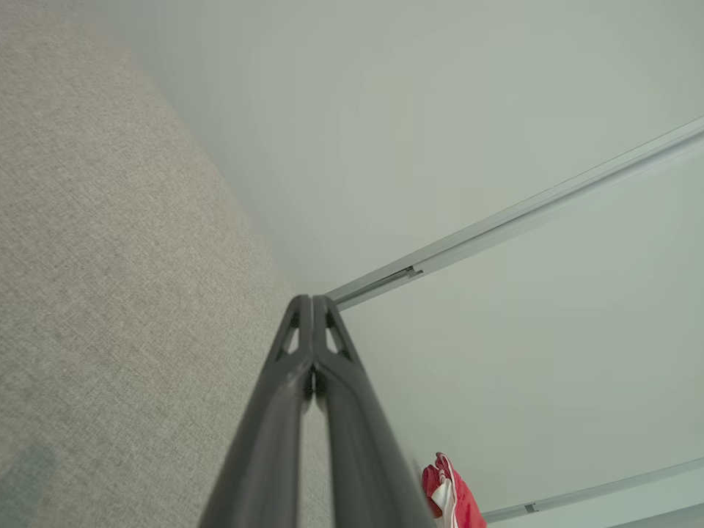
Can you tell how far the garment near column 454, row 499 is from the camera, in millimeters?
Approximately 529 millimeters.
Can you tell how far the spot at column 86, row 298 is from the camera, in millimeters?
Approximately 173 millimeters.
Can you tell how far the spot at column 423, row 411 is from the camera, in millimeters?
Approximately 1031 millimeters.
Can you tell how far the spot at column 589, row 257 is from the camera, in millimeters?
Approximately 836 millimeters.
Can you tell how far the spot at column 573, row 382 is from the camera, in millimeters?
Approximately 999 millimeters.
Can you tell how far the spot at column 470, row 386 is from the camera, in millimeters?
Approximately 996 millimeters.
